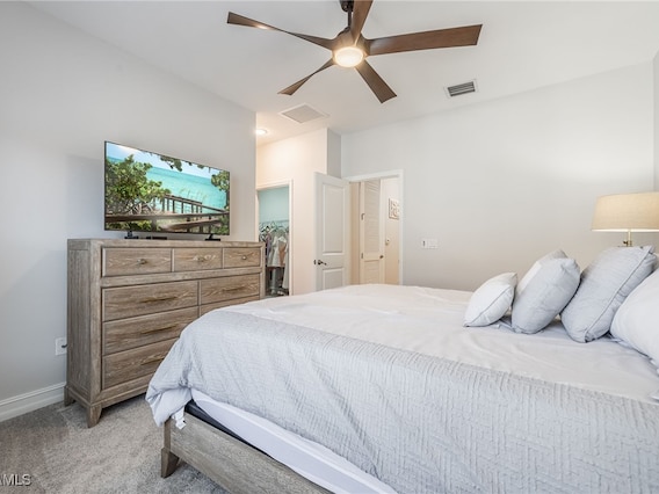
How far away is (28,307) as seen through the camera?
1.96 meters

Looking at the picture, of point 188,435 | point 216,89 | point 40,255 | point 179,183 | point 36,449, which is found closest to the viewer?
point 188,435

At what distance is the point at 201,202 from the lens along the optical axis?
271cm

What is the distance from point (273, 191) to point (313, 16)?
3.45 metres

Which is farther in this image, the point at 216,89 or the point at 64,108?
the point at 216,89

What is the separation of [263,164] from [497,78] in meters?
3.12

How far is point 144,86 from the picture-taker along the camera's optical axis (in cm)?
259

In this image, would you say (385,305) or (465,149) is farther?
(465,149)

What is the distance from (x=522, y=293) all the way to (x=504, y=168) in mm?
2489

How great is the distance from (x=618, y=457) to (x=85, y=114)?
3.16 metres

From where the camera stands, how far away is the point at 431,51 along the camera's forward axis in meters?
2.47

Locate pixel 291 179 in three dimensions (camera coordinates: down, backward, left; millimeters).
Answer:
(-960, -4363, 536)

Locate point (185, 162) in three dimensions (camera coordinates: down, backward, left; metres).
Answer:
(-0.71, -2.57, 1.21)

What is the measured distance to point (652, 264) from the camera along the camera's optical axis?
106cm

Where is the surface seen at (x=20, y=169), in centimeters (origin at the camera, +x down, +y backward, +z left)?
(-49, -193, 197)

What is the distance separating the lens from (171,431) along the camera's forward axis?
53.7 inches

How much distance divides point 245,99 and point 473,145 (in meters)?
2.50

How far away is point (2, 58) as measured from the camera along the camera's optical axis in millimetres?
1875

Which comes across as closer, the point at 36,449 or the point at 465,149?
the point at 36,449

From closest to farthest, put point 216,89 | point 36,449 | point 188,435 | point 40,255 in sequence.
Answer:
point 188,435 < point 36,449 < point 40,255 < point 216,89

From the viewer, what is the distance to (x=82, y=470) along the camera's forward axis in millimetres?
1424

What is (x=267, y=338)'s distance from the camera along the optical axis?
1102 millimetres

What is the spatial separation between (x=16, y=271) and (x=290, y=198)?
114 inches
